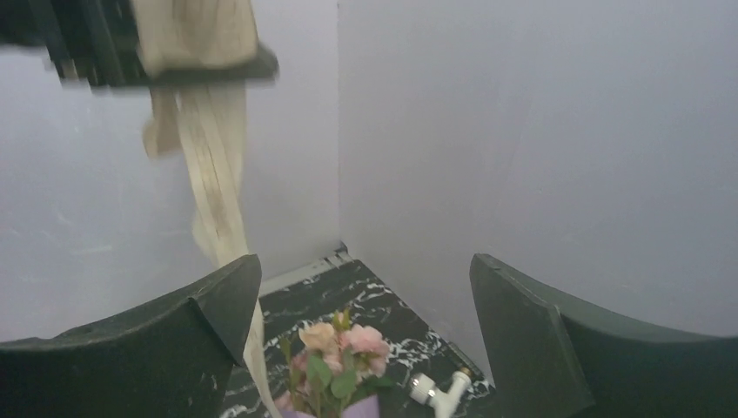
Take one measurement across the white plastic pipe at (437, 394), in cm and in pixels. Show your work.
Physical span ≈ 7.7 cm
Endpoints: (413, 397), (463, 392)
Apparent span = √((463 - 413)² + (397 - 392)²) = 50 px
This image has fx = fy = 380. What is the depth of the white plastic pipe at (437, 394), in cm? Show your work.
Depth = focal length · physical span / apparent span = 380 · 7.7 / 50 = 58.5 cm
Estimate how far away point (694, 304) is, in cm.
34.4
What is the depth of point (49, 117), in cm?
51.7
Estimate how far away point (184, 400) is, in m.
0.088
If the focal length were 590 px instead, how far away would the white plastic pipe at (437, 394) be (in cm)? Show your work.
Depth = focal length · physical span / apparent span = 590 · 7.7 / 50 = 90.9 cm
